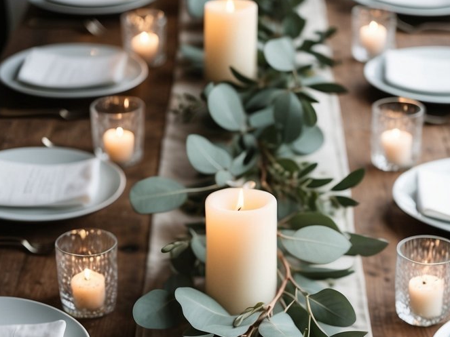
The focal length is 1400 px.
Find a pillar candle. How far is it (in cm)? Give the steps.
Location: (240, 247)
Edges: (240, 189), (240, 311)
Size in pixels = 311 − 189 = 122 px
Actual size ≈ 14.0 cm
Distance from the camera = focal length × actual size ÷ size in pixels = 1400 × 14.0 ÷ 122 = 160.7 cm
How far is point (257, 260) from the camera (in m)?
1.61
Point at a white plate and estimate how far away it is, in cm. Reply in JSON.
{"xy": [438, 97], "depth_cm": 220.8}
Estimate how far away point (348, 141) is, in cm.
212.7
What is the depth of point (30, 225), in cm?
190.1
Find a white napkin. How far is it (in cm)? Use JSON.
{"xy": [440, 71], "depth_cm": 227.2}
